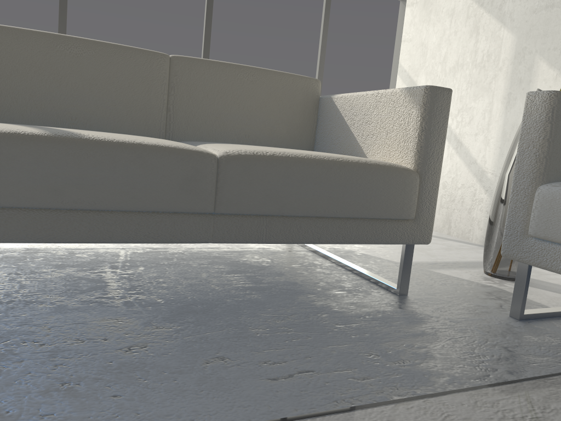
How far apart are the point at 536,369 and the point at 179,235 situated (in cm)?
79

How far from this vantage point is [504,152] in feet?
7.55

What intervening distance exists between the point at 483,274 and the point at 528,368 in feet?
2.74

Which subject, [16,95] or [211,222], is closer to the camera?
[211,222]

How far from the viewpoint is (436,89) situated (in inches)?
51.6

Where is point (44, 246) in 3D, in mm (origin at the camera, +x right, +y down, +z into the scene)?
(-754, 114, 1550)

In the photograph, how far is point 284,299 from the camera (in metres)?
1.26

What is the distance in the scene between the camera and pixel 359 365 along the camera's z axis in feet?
2.98

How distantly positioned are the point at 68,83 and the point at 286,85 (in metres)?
0.72

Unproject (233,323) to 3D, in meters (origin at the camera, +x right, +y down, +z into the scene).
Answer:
(-0.10, 0.25, 1.05)

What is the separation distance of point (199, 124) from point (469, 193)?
4.97 ft

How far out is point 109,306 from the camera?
109 cm

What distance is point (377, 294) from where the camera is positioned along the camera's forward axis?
138 cm

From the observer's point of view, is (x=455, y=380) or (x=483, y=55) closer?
(x=455, y=380)

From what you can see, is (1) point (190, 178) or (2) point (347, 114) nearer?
(1) point (190, 178)

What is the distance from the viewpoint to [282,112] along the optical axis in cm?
177

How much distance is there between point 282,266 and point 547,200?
0.79m

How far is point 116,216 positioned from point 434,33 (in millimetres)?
2357

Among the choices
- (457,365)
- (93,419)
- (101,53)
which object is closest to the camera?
(93,419)

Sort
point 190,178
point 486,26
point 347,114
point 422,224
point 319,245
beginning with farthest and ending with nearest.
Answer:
1. point 486,26
2. point 319,245
3. point 347,114
4. point 422,224
5. point 190,178

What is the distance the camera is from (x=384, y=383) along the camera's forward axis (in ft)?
2.77

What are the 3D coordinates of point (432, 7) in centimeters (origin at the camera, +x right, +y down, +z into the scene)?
(87, -116, 278)

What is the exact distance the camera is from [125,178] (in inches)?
39.2
